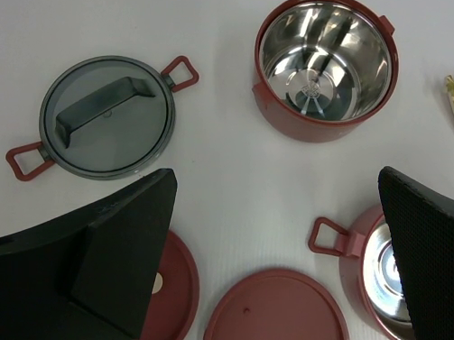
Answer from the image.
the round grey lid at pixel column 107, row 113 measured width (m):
0.142
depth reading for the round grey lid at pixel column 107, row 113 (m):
0.386
